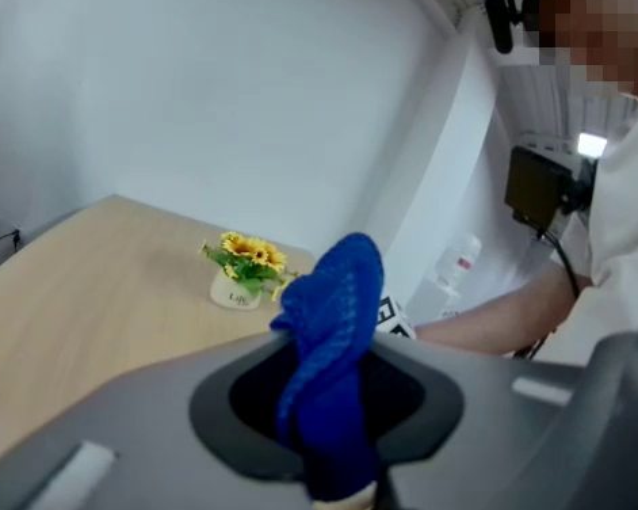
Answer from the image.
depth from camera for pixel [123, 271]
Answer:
0.359 meters
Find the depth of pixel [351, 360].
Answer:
0.088 meters
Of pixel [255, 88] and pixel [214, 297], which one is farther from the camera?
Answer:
pixel [255, 88]
